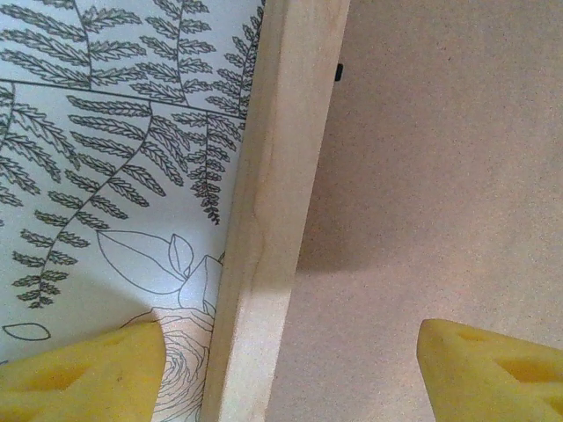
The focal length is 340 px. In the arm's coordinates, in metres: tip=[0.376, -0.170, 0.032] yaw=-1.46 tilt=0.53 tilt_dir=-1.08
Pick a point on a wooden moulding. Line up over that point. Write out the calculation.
Wooden moulding: pixel (302, 30)
Going straight down, the gripper lands at: (283, 328)
Gap right in the image ~ 0.006 m
Gap up in the image ~ 0.077 m
Image right, in the arm's axes = (cos(yaw), sin(yaw)) = (cos(-1.46), sin(-1.46)) = (0.111, -0.994)
Image up, in the arm's axes = (-sin(yaw), cos(yaw)) = (0.994, 0.111)
Move = gap right * image right + gap up * image up = 0.006 * (0.111, -0.994) + 0.077 * (0.994, 0.111) = (0.077, 0.003) m
Goal = tip + move = (0.376, -0.170) + (0.077, 0.003) = (0.453, -0.167) m
Length of the move = sqrt(0.077**2 + 0.003**2) = 0.077 m
Lined up already (within 0.02 m)? 0.077 >= 0.02, so no
